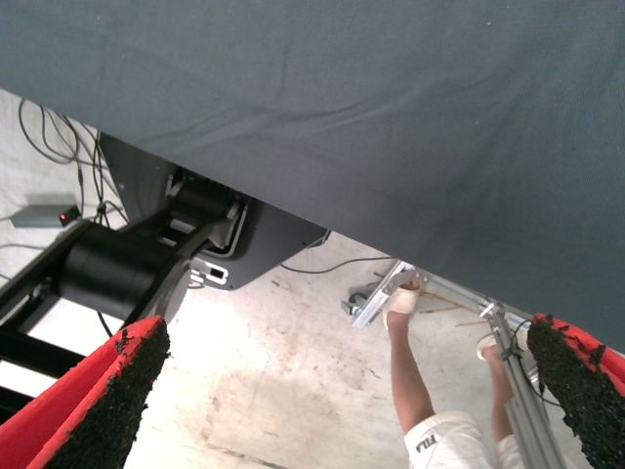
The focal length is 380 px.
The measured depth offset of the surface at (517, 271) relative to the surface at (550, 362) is 17.6 centimetres.
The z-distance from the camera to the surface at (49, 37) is 23.1 centimetres.
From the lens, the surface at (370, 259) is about 117.7 centimetres away.
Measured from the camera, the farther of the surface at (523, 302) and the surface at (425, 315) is the surface at (425, 315).
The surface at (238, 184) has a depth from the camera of 26.3 centimetres.
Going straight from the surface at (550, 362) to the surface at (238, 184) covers 21.6 centimetres.
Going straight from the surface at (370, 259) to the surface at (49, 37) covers 102.4 centimetres.
